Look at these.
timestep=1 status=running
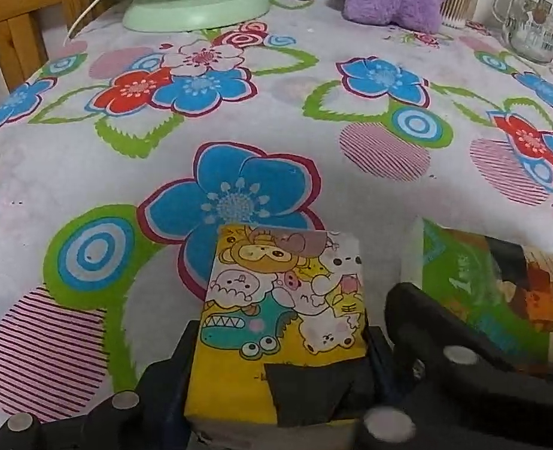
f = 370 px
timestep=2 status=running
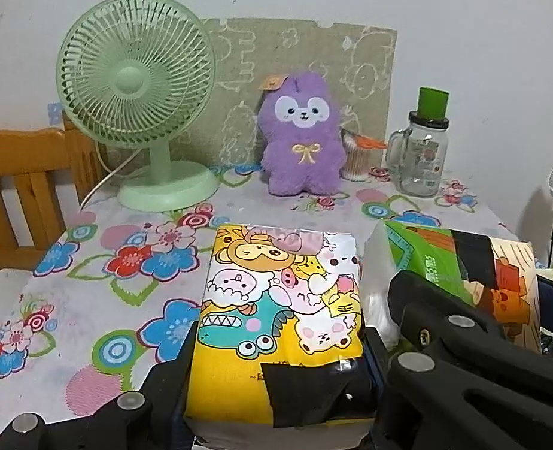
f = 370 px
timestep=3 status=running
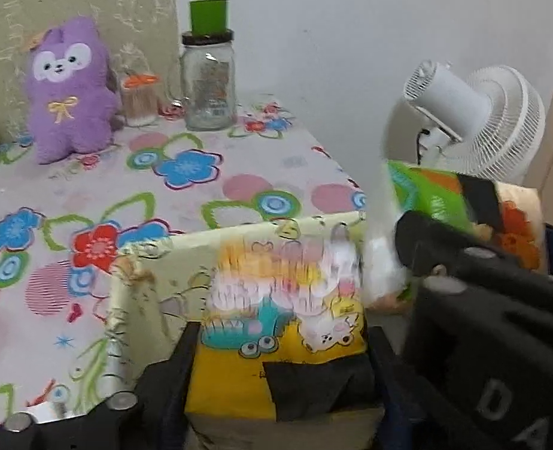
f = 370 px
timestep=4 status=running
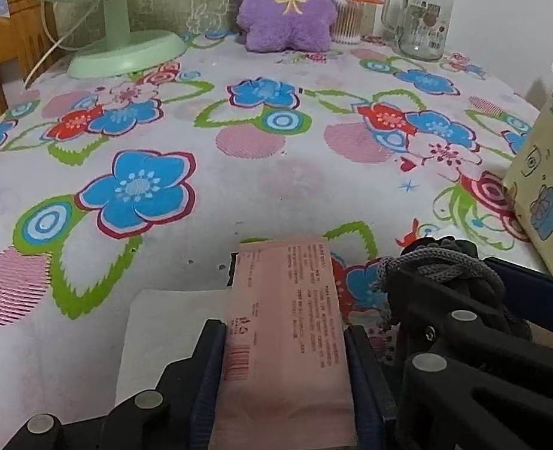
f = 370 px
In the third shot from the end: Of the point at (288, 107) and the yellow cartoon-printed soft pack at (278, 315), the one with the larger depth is the point at (288, 107).
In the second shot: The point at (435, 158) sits 57.7 centimeters from the camera.
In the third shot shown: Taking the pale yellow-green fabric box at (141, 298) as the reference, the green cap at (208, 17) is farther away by 25.3 centimeters.
